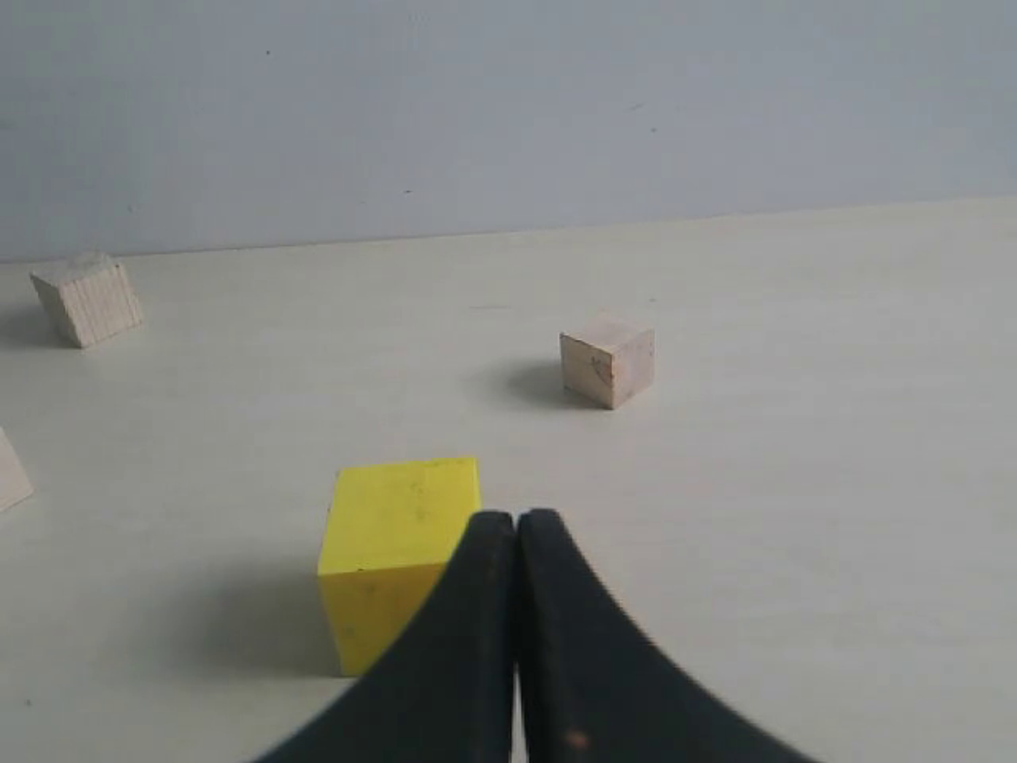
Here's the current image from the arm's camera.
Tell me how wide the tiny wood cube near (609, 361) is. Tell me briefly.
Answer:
2.2 in wide.
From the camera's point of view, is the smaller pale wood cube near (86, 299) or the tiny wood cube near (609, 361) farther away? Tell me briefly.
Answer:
It's the smaller pale wood cube.
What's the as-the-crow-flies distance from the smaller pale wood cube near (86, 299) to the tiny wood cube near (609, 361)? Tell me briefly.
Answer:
Somewhere around 15.1 in.
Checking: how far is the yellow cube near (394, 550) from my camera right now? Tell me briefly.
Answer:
Somewhere near 11.6 in.
